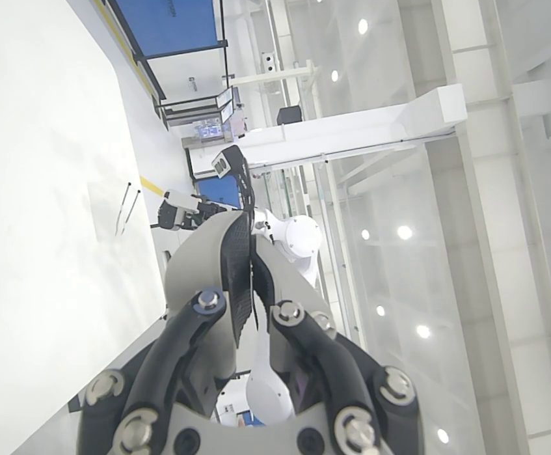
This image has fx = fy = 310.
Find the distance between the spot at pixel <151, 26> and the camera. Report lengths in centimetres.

247.0 cm

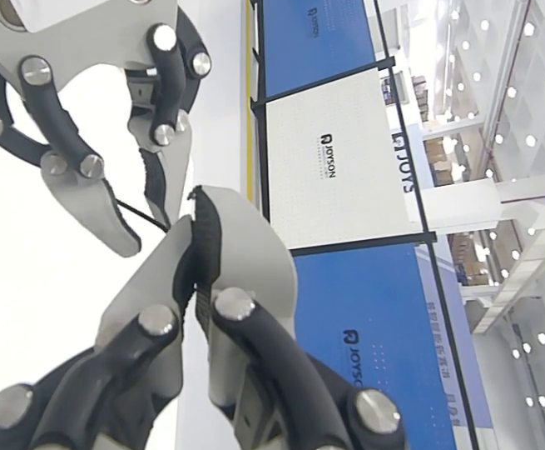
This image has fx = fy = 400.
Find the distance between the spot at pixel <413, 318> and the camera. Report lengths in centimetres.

223.8 cm

